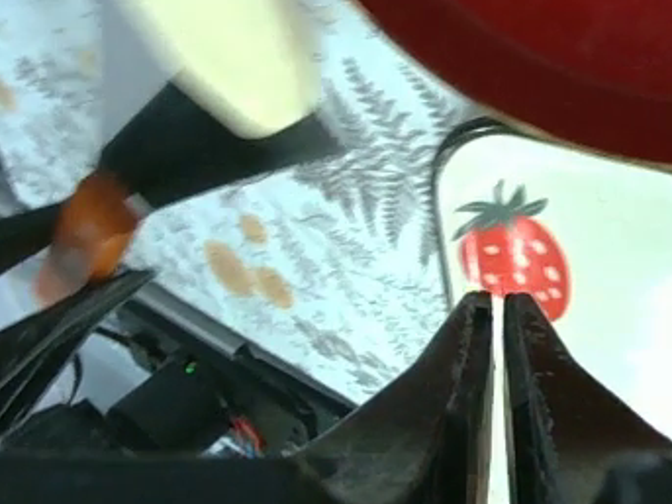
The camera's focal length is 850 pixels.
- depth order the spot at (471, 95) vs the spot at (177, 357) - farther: the spot at (177, 357)
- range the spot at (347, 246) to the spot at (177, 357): 23.6 cm
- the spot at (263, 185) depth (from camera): 44.2 cm
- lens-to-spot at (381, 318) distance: 43.1 cm
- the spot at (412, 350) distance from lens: 42.7 cm
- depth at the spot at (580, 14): 24.9 cm
